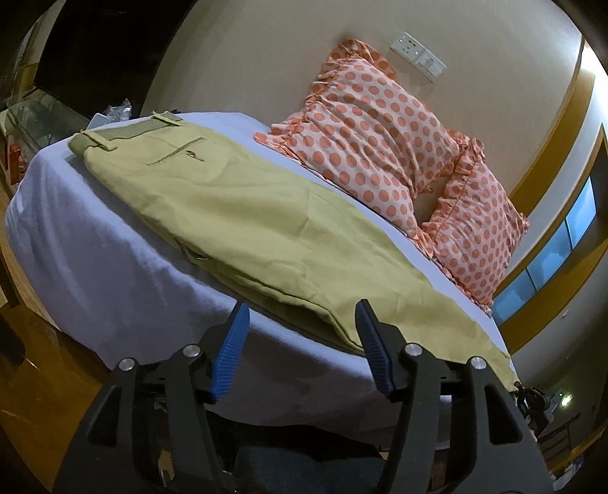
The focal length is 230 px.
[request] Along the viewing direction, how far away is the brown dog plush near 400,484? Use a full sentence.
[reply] I'd need a view that shows the brown dog plush, and this one doesn't.
[request] what is distance of the khaki pants near 243,213 to the camera
Tell me briefly.
[reply] 0.191 meters, roughly.
